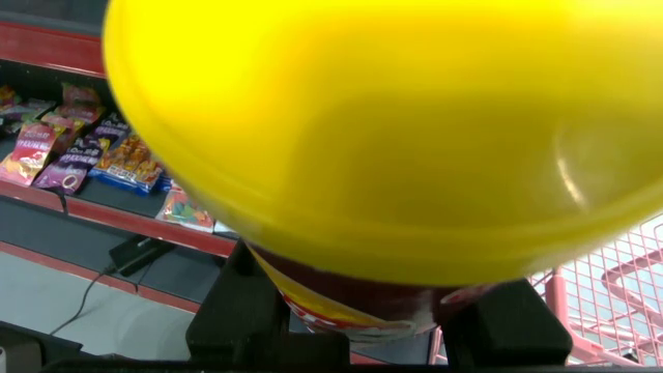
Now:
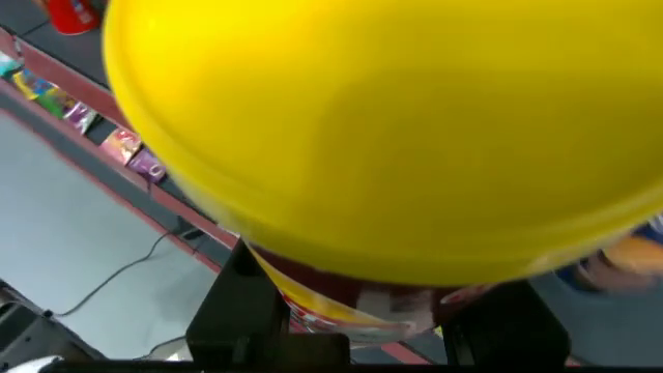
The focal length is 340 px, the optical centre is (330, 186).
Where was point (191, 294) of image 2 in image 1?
[141, 338]
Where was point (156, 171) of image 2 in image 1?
[71, 182]
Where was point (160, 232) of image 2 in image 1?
[88, 278]
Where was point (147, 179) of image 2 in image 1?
[60, 195]
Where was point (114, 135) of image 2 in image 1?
[9, 158]
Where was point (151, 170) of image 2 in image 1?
[64, 182]
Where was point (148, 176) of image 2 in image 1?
[61, 190]
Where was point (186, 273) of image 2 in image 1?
[131, 315]
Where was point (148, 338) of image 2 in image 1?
out of view
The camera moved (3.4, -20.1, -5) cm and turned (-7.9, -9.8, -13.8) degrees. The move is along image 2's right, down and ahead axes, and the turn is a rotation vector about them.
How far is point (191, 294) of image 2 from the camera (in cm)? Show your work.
Match in image 1: (141, 338)
Lens distortion: small
Corrected for the turn = (141, 338) rotated by (7.9, 9.8, 13.8) degrees = (195, 239)
Disparity in y = 239 - 294 = -55 px
Pixels from centre = 239 - 186 = 53 px
Depth = (focal length · move down - pixels from centre · move ahead) / disparity = (340 · (-20.1) - 53 · (-5)) / (-55) = (-6834 - (-265)) / (-55) = -6569 / (-55) = 119.4 cm
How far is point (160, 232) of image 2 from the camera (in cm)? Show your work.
Match in image 1: (88, 278)
Lens distortion: small
Corrected for the turn = (88, 278) rotated by (7.9, 9.8, 13.8) degrees = (162, 176)
Disparity in y = 176 - 232 = -56 px
Pixels from centre = 176 - 186 = -10 px
Depth = (focal length · move down - pixels from centre · move ahead) / disparity = (340 · (-20.1) - (-10) · (-5)) / (-56) = (-6834 - 50) / (-56) = -6884 / (-56) = 122.9 cm
